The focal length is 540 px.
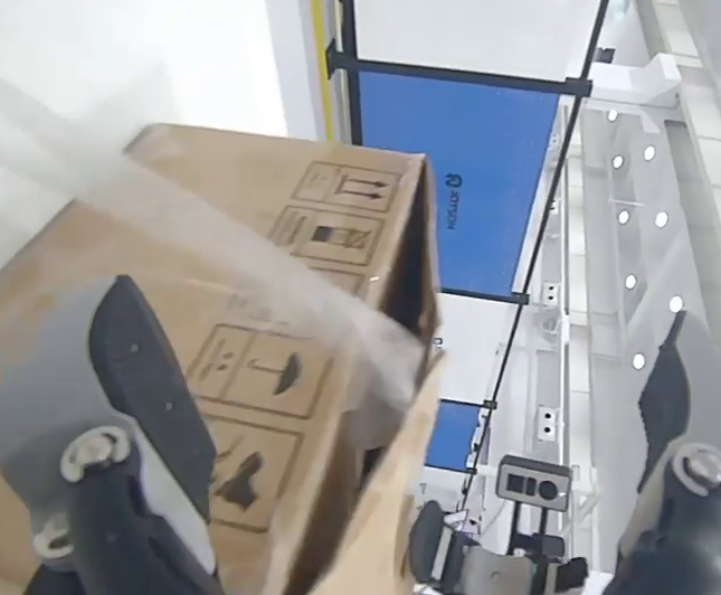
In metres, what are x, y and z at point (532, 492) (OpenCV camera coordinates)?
(0.159, 0.181, 0.482)

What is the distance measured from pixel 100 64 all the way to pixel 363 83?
2.34 meters

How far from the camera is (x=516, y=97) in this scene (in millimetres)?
2295

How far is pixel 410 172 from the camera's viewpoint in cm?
27.7

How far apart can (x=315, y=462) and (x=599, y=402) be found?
25.253 feet

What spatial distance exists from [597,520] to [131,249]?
24.092 ft

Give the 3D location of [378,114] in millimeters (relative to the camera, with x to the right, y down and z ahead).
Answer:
(88, -874, 2542)

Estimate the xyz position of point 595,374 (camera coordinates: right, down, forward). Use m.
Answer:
(3.267, 1.070, 7.181)

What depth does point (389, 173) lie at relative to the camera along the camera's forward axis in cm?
27.7

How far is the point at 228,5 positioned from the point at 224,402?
31.0 centimetres

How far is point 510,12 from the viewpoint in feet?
6.74

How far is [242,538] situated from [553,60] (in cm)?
240.9

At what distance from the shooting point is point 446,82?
91.69 inches

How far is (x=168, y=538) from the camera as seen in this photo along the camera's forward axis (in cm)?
7.9

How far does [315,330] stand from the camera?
0.21 metres

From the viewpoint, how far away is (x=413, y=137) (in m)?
2.58

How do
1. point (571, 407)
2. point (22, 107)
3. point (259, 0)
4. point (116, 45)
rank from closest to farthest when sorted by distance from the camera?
point (22, 107) → point (116, 45) → point (259, 0) → point (571, 407)

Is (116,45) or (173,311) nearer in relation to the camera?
(173,311)

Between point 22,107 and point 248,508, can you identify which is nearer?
point 248,508

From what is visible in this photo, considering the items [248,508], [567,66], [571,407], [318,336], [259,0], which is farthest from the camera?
[571,407]

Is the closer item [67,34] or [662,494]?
[662,494]

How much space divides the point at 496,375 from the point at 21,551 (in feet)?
12.57

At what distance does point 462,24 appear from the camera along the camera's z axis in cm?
213.3
